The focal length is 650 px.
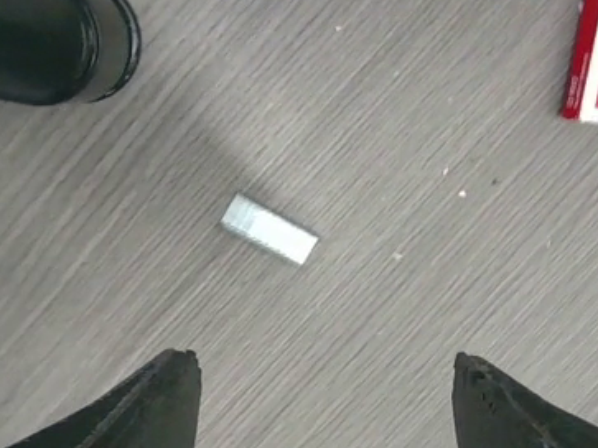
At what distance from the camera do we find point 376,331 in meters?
0.255

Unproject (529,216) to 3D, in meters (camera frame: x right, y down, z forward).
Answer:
(0.094, -0.003, 0.260)

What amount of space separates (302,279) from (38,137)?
0.325 ft

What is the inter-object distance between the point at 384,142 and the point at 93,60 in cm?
12.0

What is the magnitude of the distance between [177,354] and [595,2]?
0.195m

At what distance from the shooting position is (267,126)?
0.220 meters

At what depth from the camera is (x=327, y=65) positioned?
22.0 cm

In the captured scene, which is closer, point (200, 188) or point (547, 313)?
point (200, 188)

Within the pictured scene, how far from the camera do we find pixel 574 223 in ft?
0.876

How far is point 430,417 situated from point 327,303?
0.078m

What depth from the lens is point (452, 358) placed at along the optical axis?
0.883 ft

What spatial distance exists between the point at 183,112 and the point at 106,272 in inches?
2.31

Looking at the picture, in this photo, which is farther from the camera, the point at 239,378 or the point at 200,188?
the point at 239,378

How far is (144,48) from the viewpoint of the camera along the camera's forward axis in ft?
0.668

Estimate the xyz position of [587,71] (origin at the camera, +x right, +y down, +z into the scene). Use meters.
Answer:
(0.106, -0.056, 0.236)

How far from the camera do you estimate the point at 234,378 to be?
0.243 m

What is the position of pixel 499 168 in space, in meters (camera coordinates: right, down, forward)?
(0.078, -0.021, 0.249)

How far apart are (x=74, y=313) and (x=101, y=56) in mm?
108

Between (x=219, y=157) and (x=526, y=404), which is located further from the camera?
(x=219, y=157)

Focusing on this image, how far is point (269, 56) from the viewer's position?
214mm

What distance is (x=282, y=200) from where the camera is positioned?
22.9cm

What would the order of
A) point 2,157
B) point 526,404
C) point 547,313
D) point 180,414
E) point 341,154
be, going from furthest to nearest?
point 547,313, point 341,154, point 2,157, point 180,414, point 526,404

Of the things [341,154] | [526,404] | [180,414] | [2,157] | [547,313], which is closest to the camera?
[526,404]
